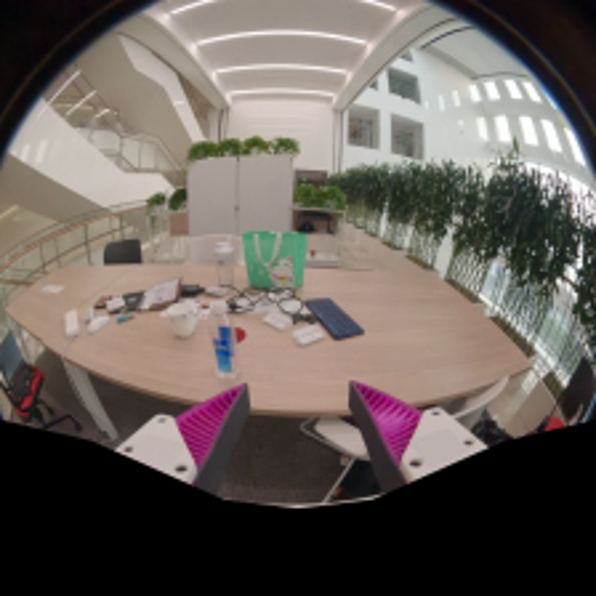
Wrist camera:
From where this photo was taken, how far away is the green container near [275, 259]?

approximately 102.0 cm

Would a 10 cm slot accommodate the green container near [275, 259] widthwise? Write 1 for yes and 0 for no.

0

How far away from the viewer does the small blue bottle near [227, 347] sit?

approximately 52.4 cm

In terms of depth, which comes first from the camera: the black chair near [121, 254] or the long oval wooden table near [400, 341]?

the long oval wooden table

